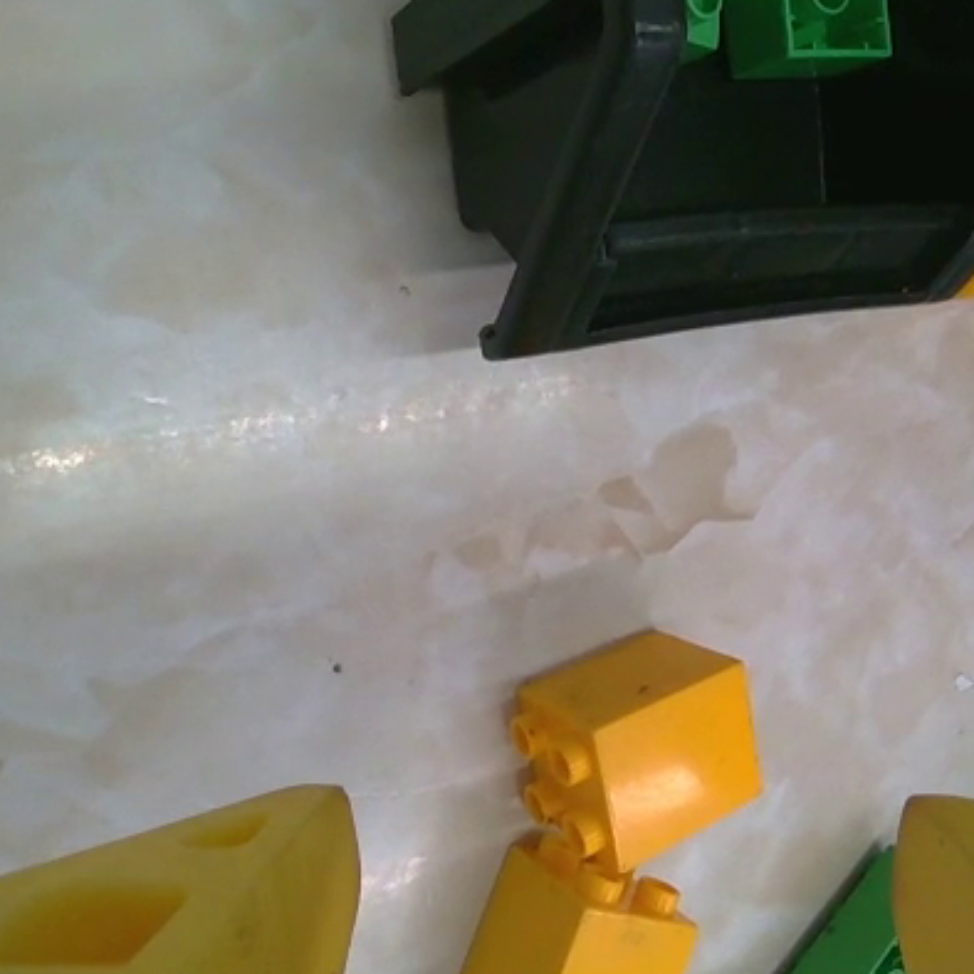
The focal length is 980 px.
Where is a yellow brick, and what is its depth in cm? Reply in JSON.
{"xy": [639, 737], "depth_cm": 19.1}
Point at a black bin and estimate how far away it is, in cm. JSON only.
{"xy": [950, 154], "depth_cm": 21.2}
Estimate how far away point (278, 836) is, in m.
0.079
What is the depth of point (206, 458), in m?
0.171
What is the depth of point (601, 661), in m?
0.215
